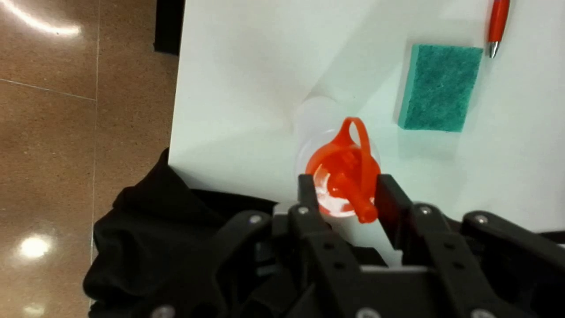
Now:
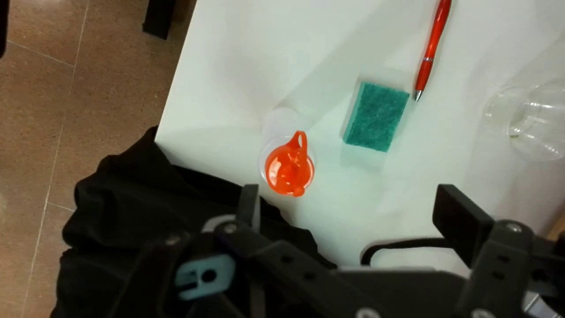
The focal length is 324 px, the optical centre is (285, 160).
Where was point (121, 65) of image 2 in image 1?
[140, 90]
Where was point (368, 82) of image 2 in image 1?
[423, 43]
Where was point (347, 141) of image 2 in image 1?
[405, 126]
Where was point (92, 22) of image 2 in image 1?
[105, 52]
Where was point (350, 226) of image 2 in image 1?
hidden
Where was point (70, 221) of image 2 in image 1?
[90, 271]
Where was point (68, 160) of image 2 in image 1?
[105, 194]
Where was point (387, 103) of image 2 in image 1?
[453, 67]
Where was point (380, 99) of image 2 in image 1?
[443, 63]
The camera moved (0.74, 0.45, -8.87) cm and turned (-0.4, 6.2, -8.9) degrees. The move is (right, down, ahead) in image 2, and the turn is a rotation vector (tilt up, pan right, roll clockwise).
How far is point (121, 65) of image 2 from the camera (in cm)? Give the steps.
Match in image 1: (140, 90)
Lens distortion: small
With the camera's turn undone = (140, 90) rotated by (0.4, -6.2, 8.9) degrees = (109, 58)
Shift in x = 109 − 121 = -12 px
Pixels from centre = 109 − 285 = -176 px
Depth = (focal length × move right − pixels from centre × move ahead) / shift = (324 × 0.74 − (-176) × (-8.87)) / (-12) = (239.76 − 1561.12) / (-12) = -1321.36 / (-12) = 110.1 cm
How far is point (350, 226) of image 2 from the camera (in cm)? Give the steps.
Match in image 1: hidden, so can't triangulate
Depth ≈ 48.8 cm
